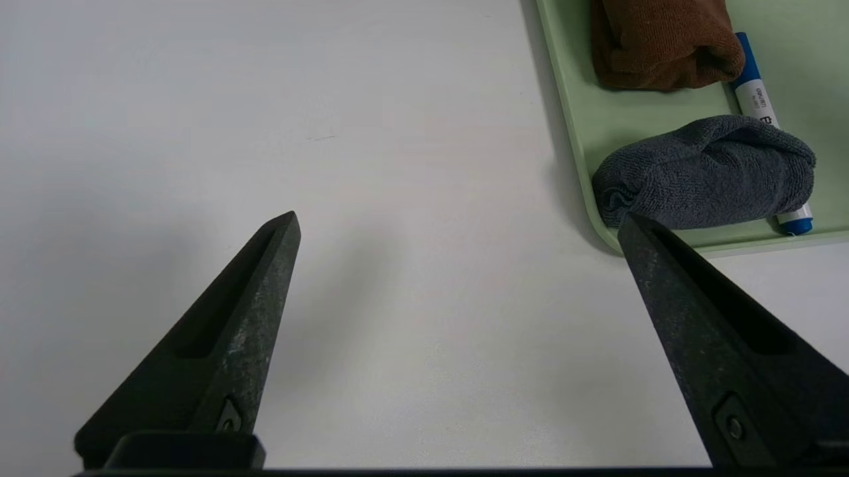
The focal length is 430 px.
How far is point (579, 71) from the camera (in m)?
0.287
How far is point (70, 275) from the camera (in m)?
0.212
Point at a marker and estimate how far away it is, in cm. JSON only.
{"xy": [756, 93], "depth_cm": 28.8}
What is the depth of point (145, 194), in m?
0.227
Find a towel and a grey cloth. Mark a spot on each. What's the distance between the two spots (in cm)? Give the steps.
Towel: pixel (663, 42), depth ≈ 24.4 cm
Grey cloth: pixel (706, 173), depth ≈ 22.3 cm
Offset in the image plane ≈ 7.9 cm
Depth offset = 24.4 - 22.3 = 2.1 cm
Total distance = √(offset in the image plane² + depth offset²) = √(7.9² + 2.1²) = 8.2 cm
